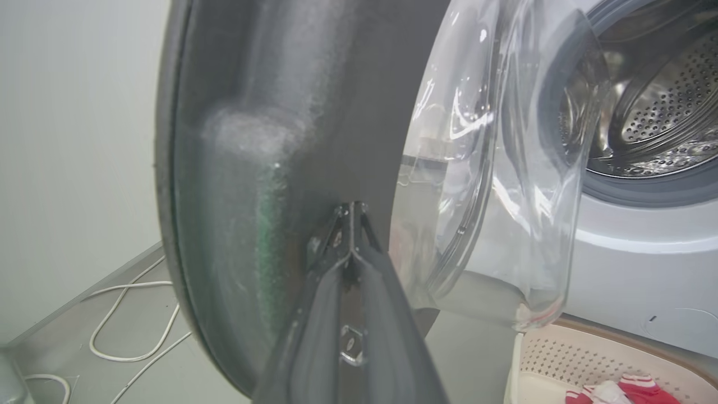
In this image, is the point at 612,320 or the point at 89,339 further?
the point at 89,339

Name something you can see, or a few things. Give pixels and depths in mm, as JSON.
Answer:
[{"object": "pale wall", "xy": [72, 139], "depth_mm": 677}]

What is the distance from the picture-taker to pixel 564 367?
1.596ft

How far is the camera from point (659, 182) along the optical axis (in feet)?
1.425

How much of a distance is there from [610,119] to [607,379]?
63.4cm

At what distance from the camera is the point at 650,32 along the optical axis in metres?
0.592

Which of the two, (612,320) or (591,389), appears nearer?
(591,389)

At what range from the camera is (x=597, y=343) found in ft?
1.454

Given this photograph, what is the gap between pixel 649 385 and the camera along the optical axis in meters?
0.410

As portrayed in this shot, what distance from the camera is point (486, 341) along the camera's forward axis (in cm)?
58.8

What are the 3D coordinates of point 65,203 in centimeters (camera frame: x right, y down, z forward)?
(-78.4, 2.6, 70.5)

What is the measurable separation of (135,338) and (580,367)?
39.34 inches

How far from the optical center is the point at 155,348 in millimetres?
660

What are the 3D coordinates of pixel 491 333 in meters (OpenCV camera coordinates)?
(0.294, 0.309, 0.603)

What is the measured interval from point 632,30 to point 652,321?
0.644m

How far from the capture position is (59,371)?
2.036ft

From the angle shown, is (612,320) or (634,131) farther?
(634,131)

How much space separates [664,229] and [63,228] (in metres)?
1.351
